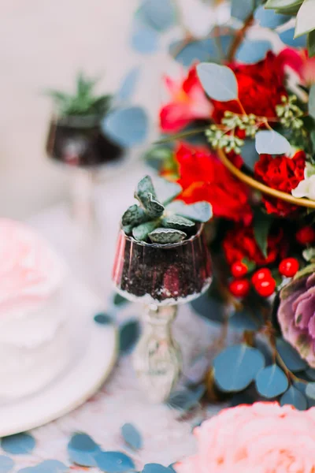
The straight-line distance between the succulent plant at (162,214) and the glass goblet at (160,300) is 6 cm.
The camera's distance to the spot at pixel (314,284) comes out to 57 cm.
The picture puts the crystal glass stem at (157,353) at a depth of 62 cm.
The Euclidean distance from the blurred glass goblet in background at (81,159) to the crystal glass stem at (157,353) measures 26 cm.
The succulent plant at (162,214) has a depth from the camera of 57 cm.
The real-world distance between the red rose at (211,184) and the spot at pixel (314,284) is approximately 11 cm.
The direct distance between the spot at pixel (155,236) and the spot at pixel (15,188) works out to 48 cm.
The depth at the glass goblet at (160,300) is 57 cm.
